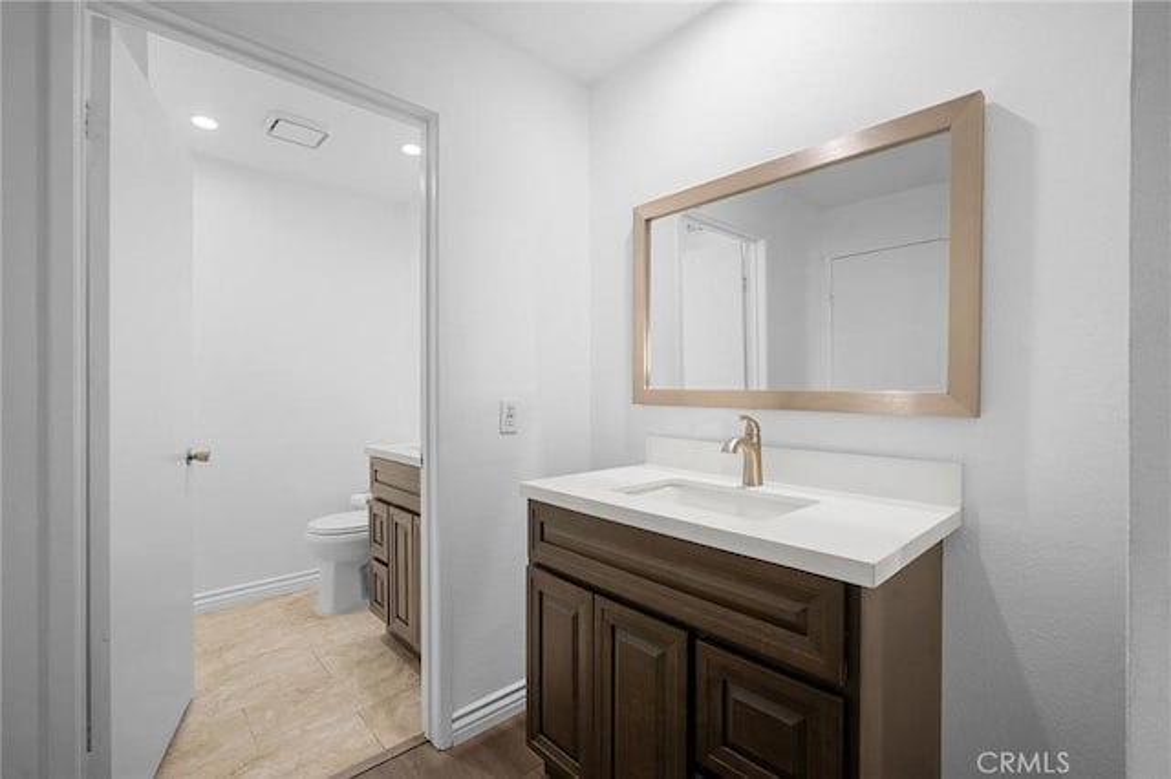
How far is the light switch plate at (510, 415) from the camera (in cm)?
185.2
